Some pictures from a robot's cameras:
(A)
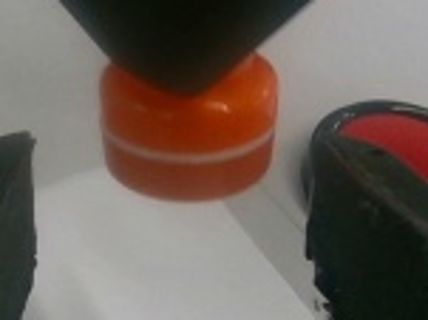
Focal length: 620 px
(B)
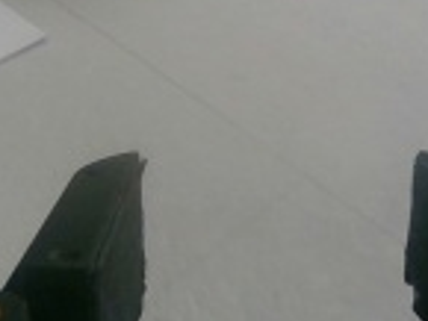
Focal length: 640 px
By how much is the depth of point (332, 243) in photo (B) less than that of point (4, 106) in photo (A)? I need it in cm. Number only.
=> 3.4
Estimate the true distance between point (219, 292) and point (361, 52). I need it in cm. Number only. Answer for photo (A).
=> 14.3
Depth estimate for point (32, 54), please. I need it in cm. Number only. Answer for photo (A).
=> 23.1
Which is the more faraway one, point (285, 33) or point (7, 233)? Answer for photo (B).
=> point (285, 33)
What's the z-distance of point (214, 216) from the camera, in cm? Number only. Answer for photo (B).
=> 17.9
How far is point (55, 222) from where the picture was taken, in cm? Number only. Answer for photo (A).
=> 18.0
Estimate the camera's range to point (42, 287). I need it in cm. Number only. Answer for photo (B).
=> 7.0
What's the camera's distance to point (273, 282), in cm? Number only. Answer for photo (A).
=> 18.3
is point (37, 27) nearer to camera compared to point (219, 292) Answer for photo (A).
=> No.
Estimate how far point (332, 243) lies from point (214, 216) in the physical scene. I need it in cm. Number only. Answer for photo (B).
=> 3.3
